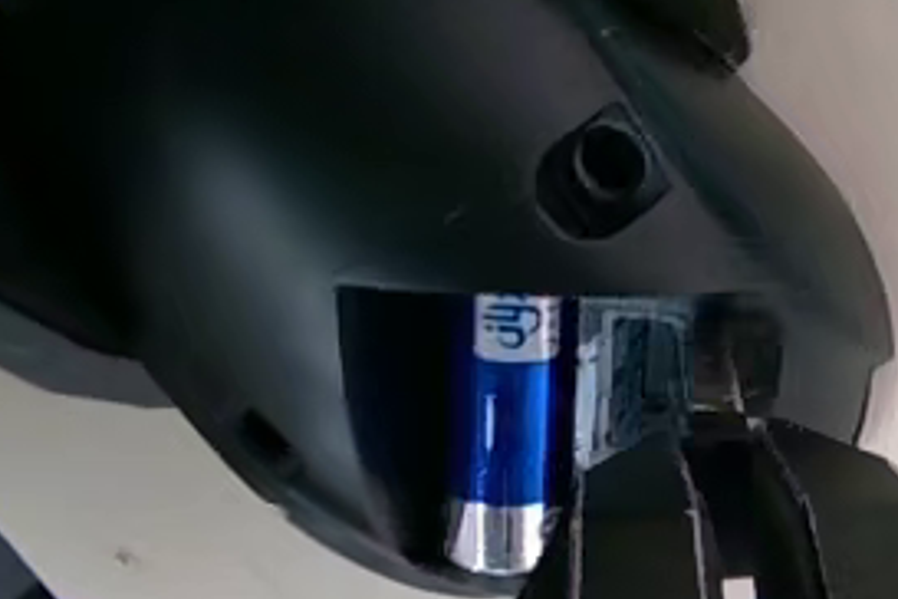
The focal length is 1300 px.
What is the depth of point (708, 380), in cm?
11.4
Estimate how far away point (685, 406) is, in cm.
11.5
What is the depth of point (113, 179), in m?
0.111
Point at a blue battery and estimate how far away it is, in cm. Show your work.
Location: (511, 383)
Endpoints: (459, 432), (568, 438)
Apparent span = sqrt((568 - 459)^2 + (438 - 432)^2) = 109 px
Physical span: about 1.0 cm
Distance = focal length * physical span / apparent span = 1300 * 1.0 / 109 = 11.9 cm
